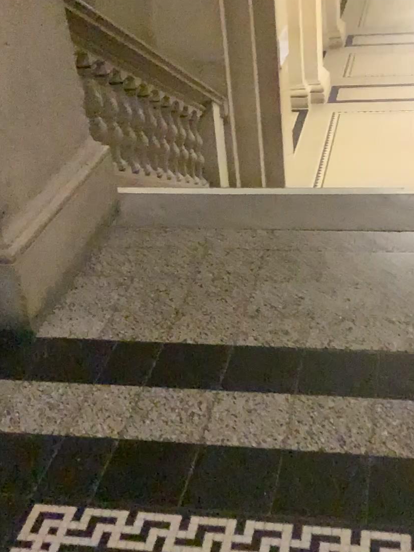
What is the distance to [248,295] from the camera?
2.42m

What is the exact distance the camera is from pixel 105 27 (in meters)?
3.87

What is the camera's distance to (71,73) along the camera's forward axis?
2.71m

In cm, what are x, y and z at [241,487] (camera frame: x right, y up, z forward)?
(8, -47, 175)

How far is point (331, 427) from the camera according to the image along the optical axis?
1.87 metres

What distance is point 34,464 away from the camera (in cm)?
189

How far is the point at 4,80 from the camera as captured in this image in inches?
88.7

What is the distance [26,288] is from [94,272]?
301mm

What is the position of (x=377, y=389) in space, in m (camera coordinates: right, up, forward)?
(0.43, -0.29, 1.98)

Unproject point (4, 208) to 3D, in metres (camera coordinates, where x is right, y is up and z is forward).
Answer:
(-0.57, 0.19, 2.28)

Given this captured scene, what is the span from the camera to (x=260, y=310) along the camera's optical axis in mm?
2348

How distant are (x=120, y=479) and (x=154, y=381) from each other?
1.12 ft

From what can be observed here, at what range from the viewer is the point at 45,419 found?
6.65 feet

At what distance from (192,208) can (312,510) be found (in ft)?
5.17

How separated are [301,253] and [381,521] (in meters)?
1.16

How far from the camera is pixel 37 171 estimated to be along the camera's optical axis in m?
2.48
